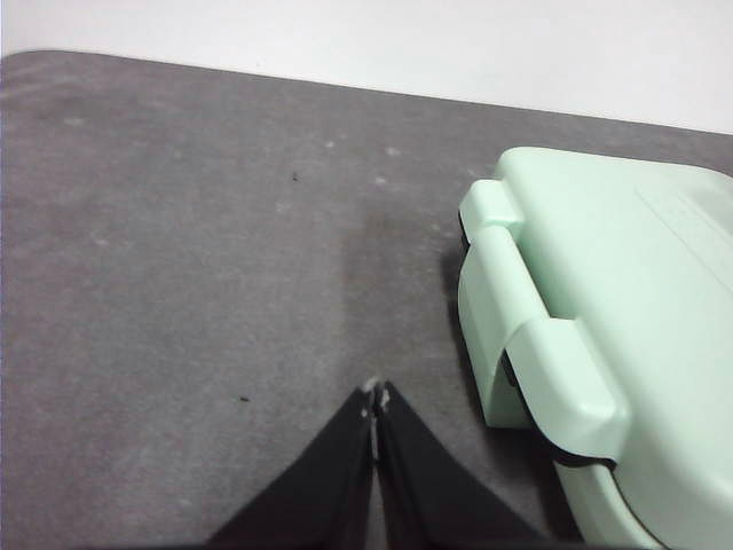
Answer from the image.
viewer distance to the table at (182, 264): 32.8 cm.
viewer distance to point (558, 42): 65.7 cm.
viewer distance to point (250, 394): 25.3 cm.
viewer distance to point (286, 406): 25.1 cm.
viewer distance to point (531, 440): 25.4 cm.
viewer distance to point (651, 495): 15.9 cm.
